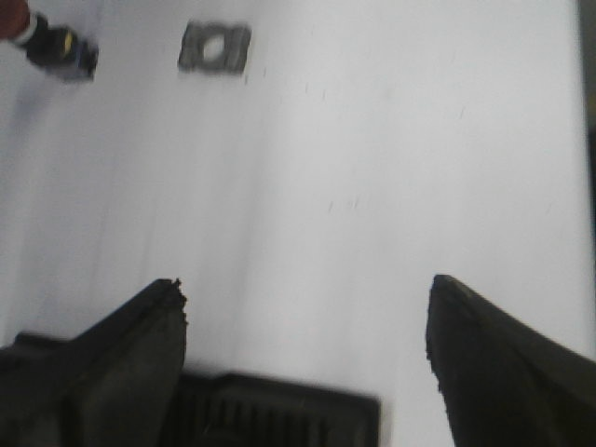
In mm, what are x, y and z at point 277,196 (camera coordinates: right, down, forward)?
(-14, -5, 305)

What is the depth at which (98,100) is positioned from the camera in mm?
375

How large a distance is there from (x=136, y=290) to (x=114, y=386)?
10.35 inches

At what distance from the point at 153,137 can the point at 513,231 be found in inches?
10.13

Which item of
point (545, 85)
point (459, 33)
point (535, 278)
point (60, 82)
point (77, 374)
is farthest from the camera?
point (60, 82)

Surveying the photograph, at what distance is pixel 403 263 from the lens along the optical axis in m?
0.27

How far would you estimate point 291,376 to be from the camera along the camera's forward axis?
10.93 inches

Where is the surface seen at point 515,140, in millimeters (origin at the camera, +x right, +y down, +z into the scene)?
(125, -36, 265)

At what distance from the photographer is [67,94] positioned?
38.7cm

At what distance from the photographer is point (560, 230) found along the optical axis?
0.25 m

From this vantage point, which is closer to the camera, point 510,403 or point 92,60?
point 510,403

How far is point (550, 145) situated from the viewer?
0.848 feet

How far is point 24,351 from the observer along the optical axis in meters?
0.31

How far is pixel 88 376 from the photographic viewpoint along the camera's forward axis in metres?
0.07

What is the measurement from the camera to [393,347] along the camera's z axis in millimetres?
262

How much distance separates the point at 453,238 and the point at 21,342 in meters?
0.31

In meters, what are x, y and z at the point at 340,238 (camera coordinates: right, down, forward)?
(0.026, 0.023, 0.285)

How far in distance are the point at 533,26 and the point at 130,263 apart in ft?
1.01

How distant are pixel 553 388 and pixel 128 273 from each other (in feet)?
1.01

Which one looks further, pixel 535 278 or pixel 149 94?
pixel 149 94

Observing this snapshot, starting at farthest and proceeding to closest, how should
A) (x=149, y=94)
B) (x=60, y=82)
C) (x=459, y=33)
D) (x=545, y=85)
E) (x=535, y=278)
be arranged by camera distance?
1. (x=60, y=82)
2. (x=149, y=94)
3. (x=459, y=33)
4. (x=545, y=85)
5. (x=535, y=278)

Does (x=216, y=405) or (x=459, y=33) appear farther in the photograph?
(x=459, y=33)

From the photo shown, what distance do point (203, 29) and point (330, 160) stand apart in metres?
0.15
